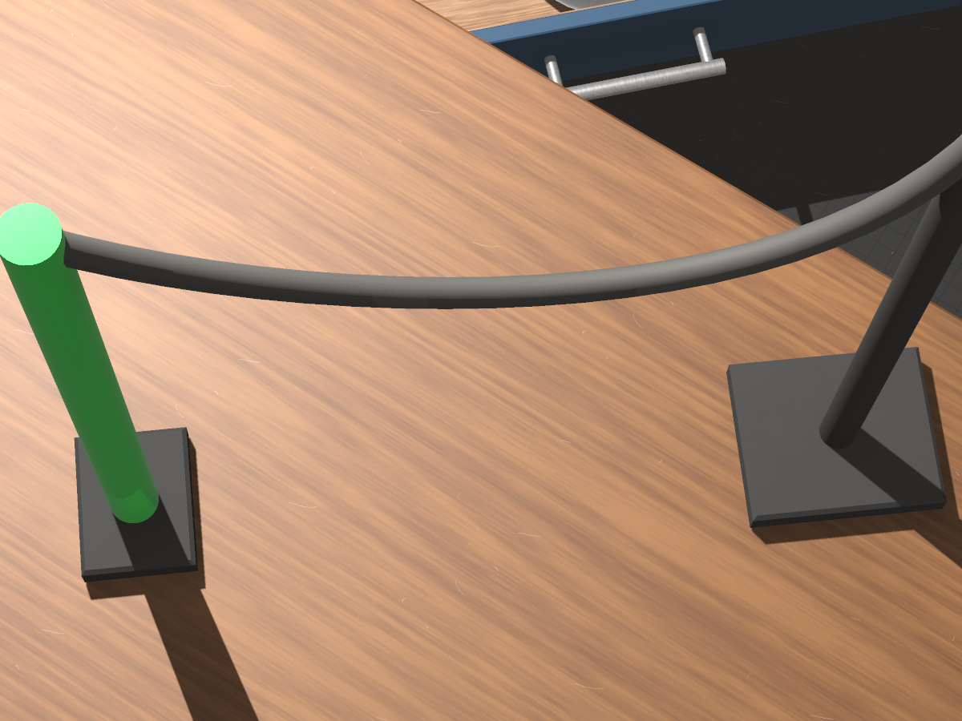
Which is further off, the surface at (182, 539) or the surface at (958, 243)?
A. the surface at (182, 539)
B. the surface at (958, 243)
A

How much distance separates the camera from the surface at (688, 675)?
A. 39.1 cm
B. 65.0 cm
C. 108.3 cm
D. 23.5 cm
C

closest to cam between the surface at (118, 372) and the surface at (896, 226)?
A. the surface at (118, 372)
B. the surface at (896, 226)
A

How far back from the lens is the surface at (754, 484)?
A. 47.9 cm
B. 166.5 cm
C. 109.9 cm
D. 72.6 cm
C

